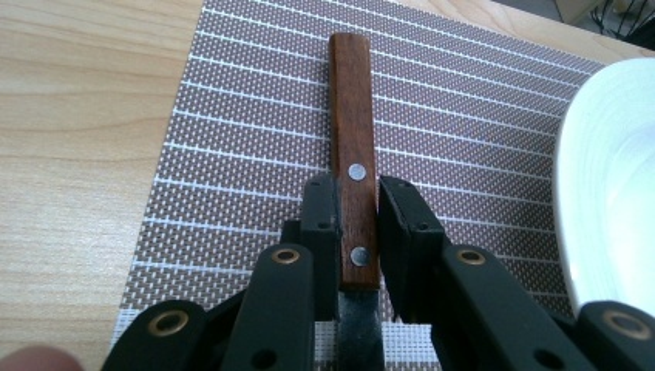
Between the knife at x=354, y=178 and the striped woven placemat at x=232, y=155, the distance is 5cm.
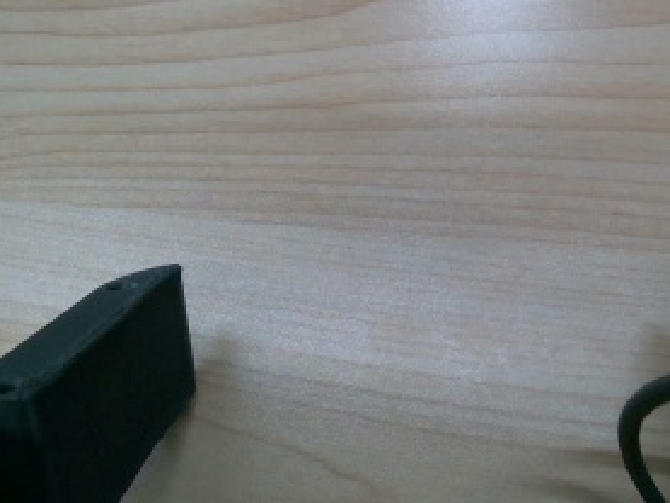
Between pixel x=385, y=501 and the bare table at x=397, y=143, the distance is 7cm.
